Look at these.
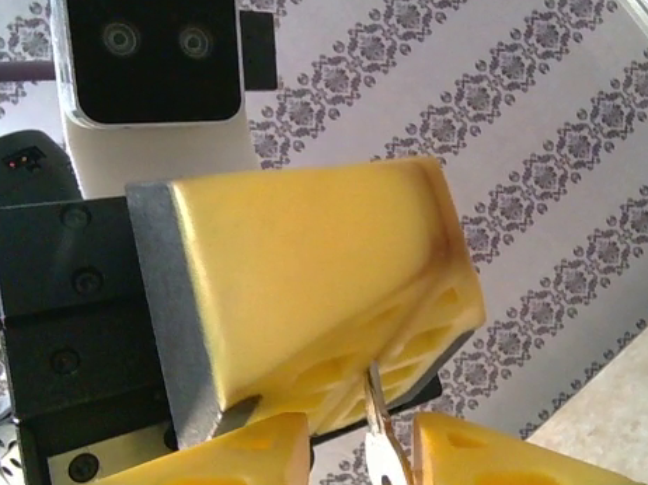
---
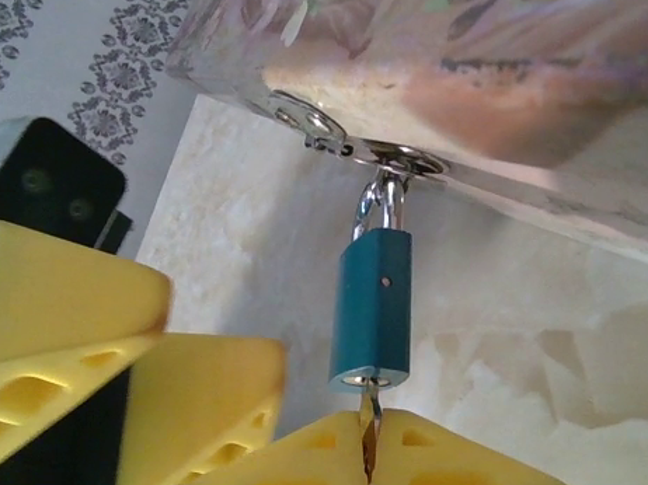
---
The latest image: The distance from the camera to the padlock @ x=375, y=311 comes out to 4 in.
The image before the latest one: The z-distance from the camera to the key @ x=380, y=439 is 4 in.
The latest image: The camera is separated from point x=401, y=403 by 6 in.
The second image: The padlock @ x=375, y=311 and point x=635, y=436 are 2 in apart.
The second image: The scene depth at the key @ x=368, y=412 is 3 in.
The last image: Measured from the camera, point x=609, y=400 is 4 in away.
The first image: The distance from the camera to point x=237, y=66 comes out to 6 in.
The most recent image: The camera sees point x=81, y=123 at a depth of 24 in.
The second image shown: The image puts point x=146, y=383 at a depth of 7 in.
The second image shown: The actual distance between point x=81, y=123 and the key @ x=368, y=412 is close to 24 in.
